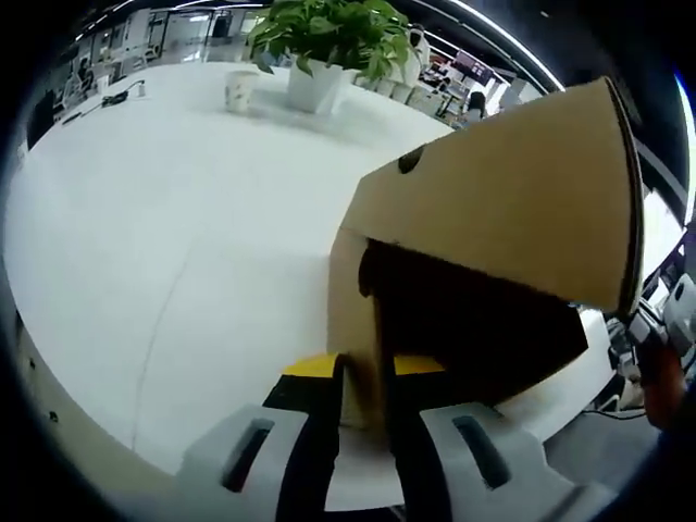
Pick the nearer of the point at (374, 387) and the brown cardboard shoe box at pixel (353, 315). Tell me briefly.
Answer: Looks like the point at (374, 387).
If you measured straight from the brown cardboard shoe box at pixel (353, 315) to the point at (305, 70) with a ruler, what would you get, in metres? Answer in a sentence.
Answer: I get 0.445 m.
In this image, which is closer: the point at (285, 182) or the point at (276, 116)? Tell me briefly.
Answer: The point at (285, 182), by the look of it.
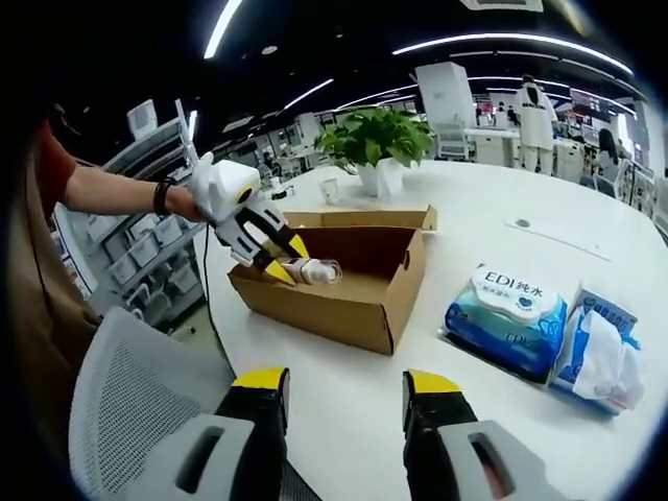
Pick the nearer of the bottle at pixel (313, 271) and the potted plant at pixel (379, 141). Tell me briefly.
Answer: Looks like the bottle.
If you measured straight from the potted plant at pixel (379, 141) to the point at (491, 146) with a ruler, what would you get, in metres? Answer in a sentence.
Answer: I get 2.741 m.
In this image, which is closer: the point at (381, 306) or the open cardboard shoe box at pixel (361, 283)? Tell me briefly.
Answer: The point at (381, 306), by the look of it.
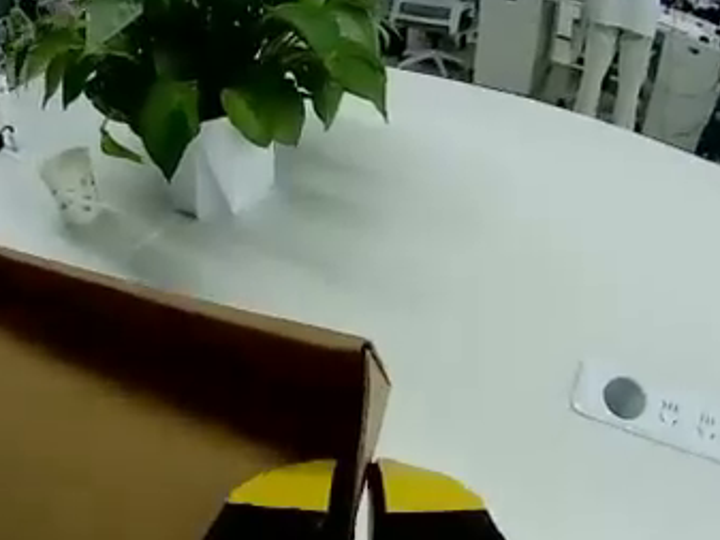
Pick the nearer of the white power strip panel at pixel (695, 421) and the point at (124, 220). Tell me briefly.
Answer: Looks like the white power strip panel at pixel (695, 421).
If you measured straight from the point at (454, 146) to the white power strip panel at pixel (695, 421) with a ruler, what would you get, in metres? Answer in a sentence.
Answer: I get 0.473 m.
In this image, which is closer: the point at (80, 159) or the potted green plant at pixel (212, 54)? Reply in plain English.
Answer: The potted green plant at pixel (212, 54), by the look of it.
